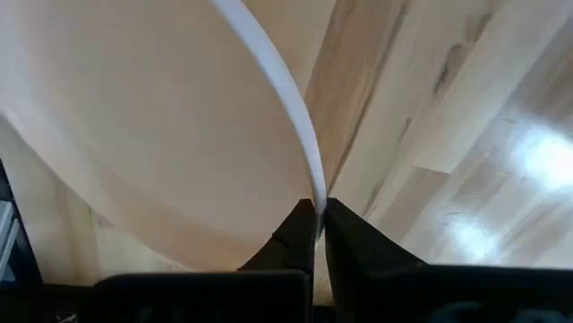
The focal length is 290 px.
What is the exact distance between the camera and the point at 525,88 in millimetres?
188

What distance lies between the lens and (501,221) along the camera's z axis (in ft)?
0.88

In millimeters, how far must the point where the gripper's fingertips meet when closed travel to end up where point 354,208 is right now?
140

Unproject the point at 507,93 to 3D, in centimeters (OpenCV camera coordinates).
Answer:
(14.1, -4.5, 18.9)

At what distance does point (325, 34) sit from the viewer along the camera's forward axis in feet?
0.52

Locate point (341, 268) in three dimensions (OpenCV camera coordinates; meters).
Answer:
(0.013, 0.028, 0.077)

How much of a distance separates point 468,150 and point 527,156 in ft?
0.17

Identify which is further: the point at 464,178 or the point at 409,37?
the point at 464,178

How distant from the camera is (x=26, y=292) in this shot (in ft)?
0.86

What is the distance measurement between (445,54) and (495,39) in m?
0.03

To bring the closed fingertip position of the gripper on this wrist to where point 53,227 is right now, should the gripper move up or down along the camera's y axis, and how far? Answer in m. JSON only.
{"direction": "down", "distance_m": 0.033}

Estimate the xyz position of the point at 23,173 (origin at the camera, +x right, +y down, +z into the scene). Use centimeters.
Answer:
(-18.5, 0.8, 19.8)

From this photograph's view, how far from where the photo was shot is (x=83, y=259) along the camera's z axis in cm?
25.5

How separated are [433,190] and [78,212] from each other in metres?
0.28

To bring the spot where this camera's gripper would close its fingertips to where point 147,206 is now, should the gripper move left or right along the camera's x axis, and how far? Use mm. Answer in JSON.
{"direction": "left", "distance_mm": 98}

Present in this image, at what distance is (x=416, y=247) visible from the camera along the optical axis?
280 millimetres

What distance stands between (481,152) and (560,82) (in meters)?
0.06

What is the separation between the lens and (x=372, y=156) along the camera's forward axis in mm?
211

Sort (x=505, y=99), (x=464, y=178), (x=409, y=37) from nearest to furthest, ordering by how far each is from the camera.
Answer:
(x=409, y=37)
(x=505, y=99)
(x=464, y=178)

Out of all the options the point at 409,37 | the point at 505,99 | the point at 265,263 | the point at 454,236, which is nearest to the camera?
the point at 265,263

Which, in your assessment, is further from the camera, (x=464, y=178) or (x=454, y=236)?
(x=454, y=236)

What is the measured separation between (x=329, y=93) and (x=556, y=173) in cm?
20.7

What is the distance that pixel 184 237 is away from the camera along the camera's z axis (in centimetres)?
17.1

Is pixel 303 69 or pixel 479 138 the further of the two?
pixel 479 138

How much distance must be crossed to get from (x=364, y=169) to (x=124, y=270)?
0.23m

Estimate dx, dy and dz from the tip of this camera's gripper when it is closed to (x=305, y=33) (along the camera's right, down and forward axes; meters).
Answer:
(-0.003, -0.089, 0.049)

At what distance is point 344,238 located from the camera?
7.4 centimetres
